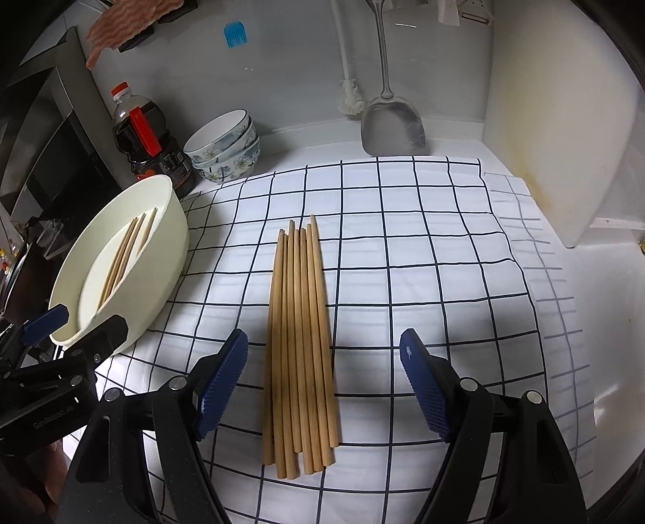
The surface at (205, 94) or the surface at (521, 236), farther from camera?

The surface at (205, 94)

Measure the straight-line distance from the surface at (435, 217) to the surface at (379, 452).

0.241 m

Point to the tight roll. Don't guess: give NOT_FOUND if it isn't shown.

NOT_FOUND

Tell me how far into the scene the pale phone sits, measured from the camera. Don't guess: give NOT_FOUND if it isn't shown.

NOT_FOUND

